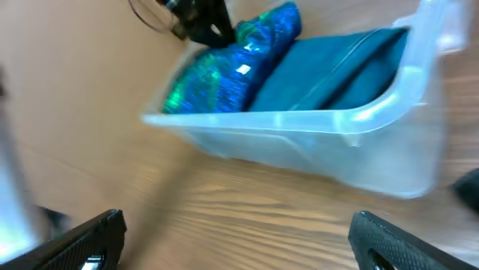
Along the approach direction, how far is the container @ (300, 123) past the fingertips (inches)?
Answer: 2.5 in
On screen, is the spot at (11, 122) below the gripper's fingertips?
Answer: no
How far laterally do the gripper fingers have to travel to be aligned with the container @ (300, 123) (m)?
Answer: 0.038 m right
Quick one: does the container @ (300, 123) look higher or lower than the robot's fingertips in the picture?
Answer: higher
